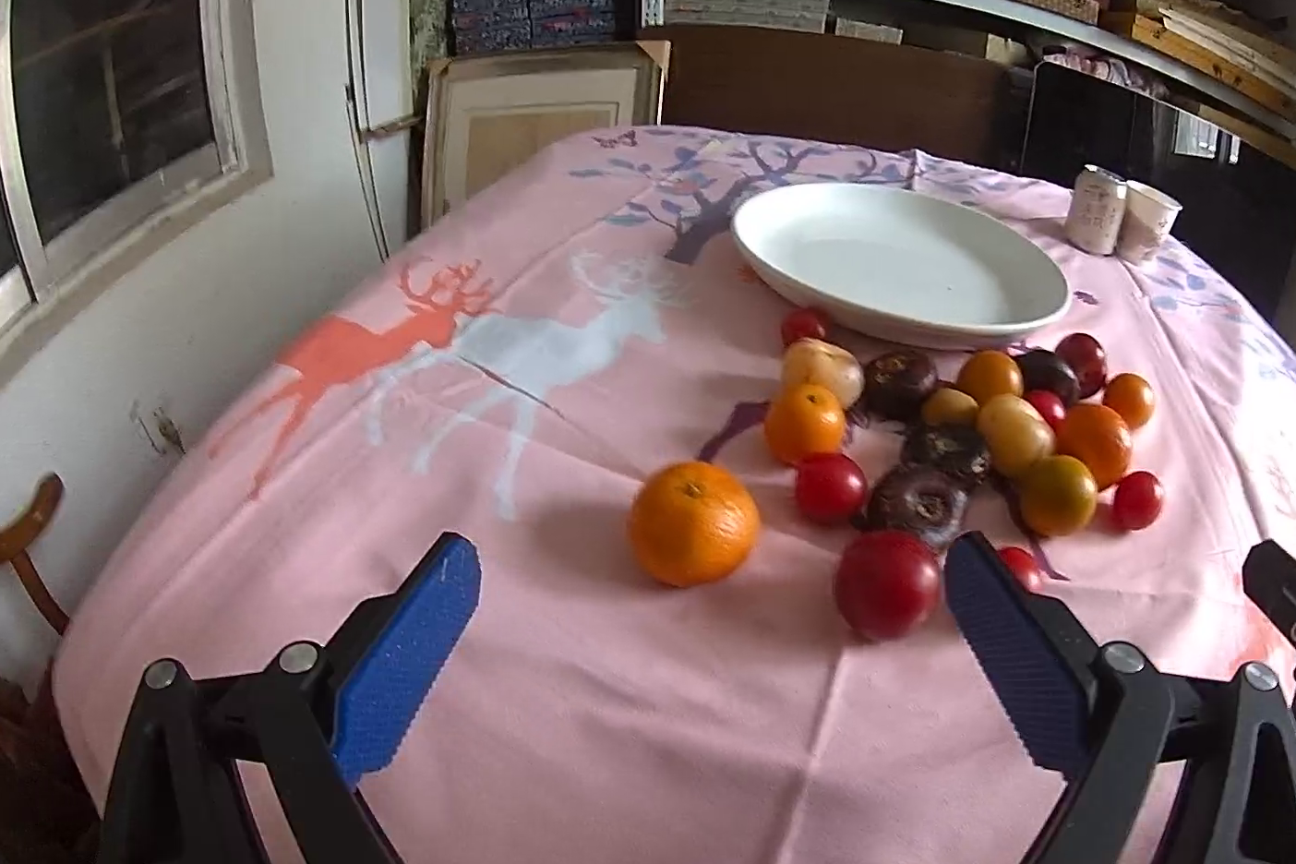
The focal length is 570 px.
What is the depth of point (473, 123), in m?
1.264
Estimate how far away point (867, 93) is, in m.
1.156
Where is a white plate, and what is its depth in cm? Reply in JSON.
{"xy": [905, 266], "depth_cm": 42.0}
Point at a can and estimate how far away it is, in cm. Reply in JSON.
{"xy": [1099, 196], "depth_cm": 47.8}
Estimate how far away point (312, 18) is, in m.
0.840
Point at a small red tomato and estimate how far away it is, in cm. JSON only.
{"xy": [828, 483], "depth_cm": 21.8}
